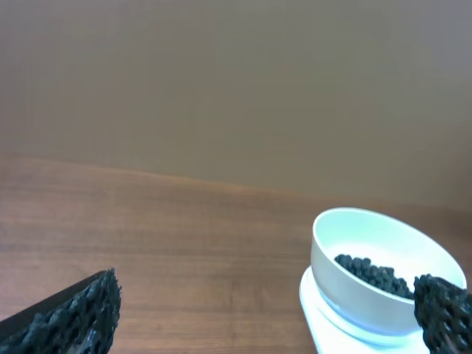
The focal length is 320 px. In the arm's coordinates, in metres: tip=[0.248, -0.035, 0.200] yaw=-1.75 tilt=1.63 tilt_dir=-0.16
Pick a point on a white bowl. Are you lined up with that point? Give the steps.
White bowl: pixel (358, 232)
Spot straight below the gripper: below the image
Gap right in the image ≈ 0.144 m
Gap up in the image ≈ 0.293 m
Image right, in the arm's axes = (cos(yaw), sin(yaw)) = (cos(-1.75), sin(-1.75)) = (-0.178, -0.984)
Image up, in the arm's axes = (-sin(yaw), cos(yaw)) = (0.984, -0.178)
Move = gap right × image right + gap up × image up = 0.144 × (-0.178, -0.984) + 0.293 × (0.984, -0.178) = (0.263, -0.194) m
Goal = tip + move = (0.248, -0.035) + (0.263, -0.194) = (0.511, -0.229) m
Distance to move = √(0.263² + (-0.194)²) = 0.327 m
Lined up (within 0.02 m)? 0.327 ≥ 0.02, so no
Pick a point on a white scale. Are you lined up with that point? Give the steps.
White scale: pixel (338, 335)
Spot straight below the gripper: below the image
Gap right in the image ≈ 0.109 m
Gap up in the image ≈ 0.164 m
Image right, in the arm's axes = (cos(yaw), sin(yaw)) = (cos(-1.75), sin(-1.75)) = (-0.178, -0.984)
Image up, in the arm's axes = (-sin(yaw), cos(yaw)) = (0.984, -0.178)
Move = gap right × image right + gap up × image up = 0.109 × (-0.178, -0.984) + 0.164 × (0.984, -0.178) = (0.142, -0.136) m
Goal = tip + move = (0.248, -0.035) + (0.142, -0.136) = (0.390, -0.171) m
Distance to move = √(0.142² + (-0.136)²) = 0.197 m
Lined up (within 0.02 m)? 0.197 ≥ 0.02, so no
